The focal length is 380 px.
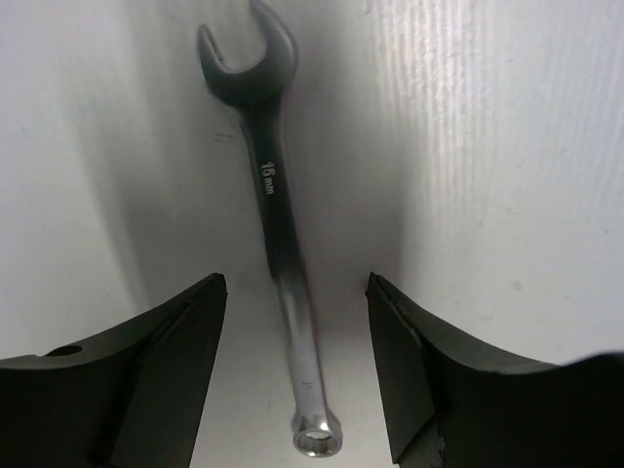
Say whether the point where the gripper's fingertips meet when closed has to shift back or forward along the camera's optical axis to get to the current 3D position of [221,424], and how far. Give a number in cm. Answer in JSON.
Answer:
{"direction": "forward", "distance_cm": 3.6}

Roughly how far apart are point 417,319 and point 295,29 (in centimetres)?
9.1

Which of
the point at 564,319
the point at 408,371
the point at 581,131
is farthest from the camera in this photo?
the point at 564,319

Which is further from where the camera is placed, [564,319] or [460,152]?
[564,319]

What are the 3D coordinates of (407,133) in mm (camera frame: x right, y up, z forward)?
(31, 35, 124)

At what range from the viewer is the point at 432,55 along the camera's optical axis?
0.374ft

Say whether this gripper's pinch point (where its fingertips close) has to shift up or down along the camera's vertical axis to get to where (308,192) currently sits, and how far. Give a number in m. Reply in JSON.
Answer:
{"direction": "up", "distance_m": 0.033}

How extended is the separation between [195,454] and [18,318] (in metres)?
0.108

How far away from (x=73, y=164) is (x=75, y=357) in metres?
0.095

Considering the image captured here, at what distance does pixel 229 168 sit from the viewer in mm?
133

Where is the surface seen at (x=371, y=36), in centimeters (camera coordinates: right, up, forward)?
(1.8, 6.1, 11.3)

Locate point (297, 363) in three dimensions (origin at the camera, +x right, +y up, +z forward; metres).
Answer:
(-0.006, -0.053, 0.166)

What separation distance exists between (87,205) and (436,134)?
12.8 centimetres

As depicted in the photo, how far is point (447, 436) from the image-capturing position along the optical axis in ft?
0.215

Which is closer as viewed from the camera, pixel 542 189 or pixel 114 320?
pixel 542 189

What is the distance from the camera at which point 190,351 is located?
10.7cm

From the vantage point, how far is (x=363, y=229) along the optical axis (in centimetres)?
13.8

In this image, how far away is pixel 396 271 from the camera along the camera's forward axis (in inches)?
5.70

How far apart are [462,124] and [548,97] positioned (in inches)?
1.03

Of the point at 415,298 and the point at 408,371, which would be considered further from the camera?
the point at 415,298

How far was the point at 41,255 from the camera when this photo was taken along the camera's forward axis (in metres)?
0.153

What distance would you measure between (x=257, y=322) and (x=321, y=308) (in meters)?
0.028

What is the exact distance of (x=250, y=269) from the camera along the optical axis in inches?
5.86

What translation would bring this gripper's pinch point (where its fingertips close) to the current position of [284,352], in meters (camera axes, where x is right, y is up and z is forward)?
(-0.006, -0.032, 0.015)

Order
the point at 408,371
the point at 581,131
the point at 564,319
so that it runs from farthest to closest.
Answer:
the point at 564,319 > the point at 581,131 > the point at 408,371

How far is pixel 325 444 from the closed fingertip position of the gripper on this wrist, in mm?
91

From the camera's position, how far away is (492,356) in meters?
0.072
